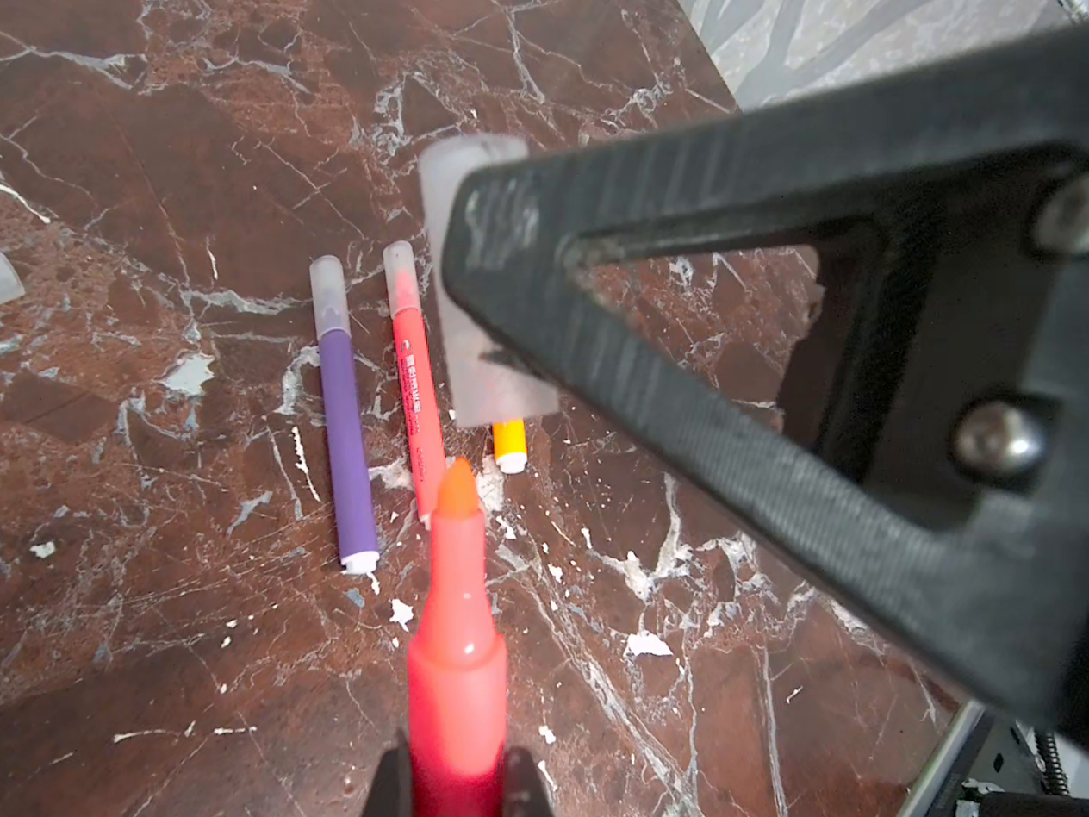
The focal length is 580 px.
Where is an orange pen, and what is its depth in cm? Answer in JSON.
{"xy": [426, 457], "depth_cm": 25.8}
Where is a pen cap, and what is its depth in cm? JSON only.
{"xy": [329, 295], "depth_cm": 26.2}
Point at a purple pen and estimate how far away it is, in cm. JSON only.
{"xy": [352, 489], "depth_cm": 23.6}
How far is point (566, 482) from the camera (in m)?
0.304
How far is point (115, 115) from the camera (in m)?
0.258
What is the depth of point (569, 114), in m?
0.424
